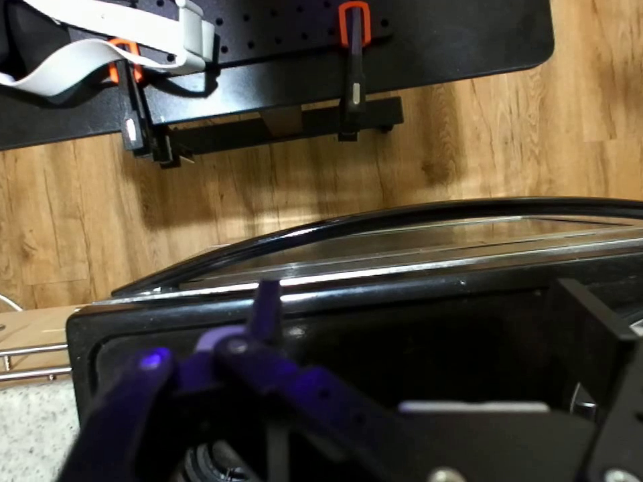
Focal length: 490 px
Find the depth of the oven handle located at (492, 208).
Looks like 55.7 centimetres.
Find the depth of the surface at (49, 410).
Looks like 52.5 centimetres.
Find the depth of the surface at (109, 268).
Looks like 139.1 centimetres.
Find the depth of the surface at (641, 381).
Looks like 9.5 centimetres.
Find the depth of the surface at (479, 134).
Looks like 145.7 centimetres.
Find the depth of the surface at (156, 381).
Looks like 10.1 centimetres.
